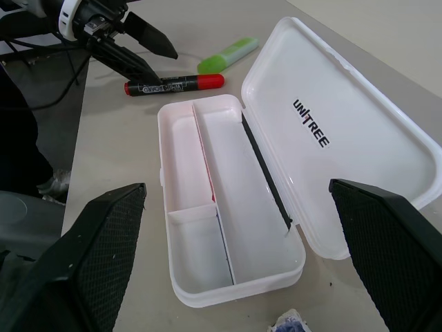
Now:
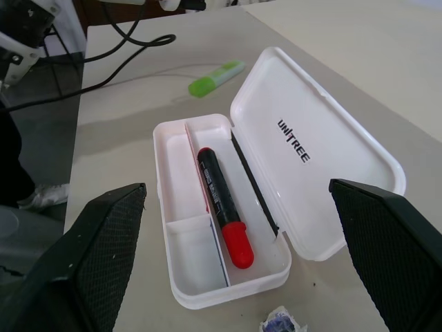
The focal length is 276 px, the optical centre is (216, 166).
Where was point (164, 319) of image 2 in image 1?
[164, 318]
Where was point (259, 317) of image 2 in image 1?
[267, 319]
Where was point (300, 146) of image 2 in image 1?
[318, 128]
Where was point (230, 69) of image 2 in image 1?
[242, 47]
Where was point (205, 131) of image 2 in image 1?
[214, 113]
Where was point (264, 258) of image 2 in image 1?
[274, 253]
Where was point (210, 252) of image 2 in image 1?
[215, 244]
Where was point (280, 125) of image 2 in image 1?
[295, 105]
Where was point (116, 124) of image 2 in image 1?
[121, 106]
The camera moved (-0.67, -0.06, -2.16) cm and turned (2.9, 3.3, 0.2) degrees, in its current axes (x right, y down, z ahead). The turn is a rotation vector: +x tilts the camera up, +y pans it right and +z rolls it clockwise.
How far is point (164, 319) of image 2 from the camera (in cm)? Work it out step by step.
Match in image 1: (164, 318)
Lens distortion: small
Corrected for the turn = (164, 318) rotated by (-2.9, -3.3, -0.2) degrees = (146, 339)
Shift in y = 339 - 319 = 20 px
Pixels from centre = 339 - 166 = 173 px
Depth = (focal length * move down - pixels from centre * move ahead) / shift = (276 * (-0.06) - 173 * (-2.16)) / 20 = (-16.56 - (-373.68)) / 20 = 357.12 / 20 = 17.9 cm
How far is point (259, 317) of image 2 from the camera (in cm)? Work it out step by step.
Match in image 1: (267, 319)
Lens distortion: small
Corrected for the turn = (267, 319) rotated by (-2.9, -3.3, -0.2) degrees = (253, 336)
Shift in y = 336 - 317 = 19 px
Pixels from centre = 336 - 166 = 170 px
Depth = (focal length * move down - pixels from centre * move ahead) / shift = (276 * (-0.06) - 170 * (-2.16)) / 19 = (-16.56 - (-367.2)) / 19 = 350.64 / 19 = 18.5 cm
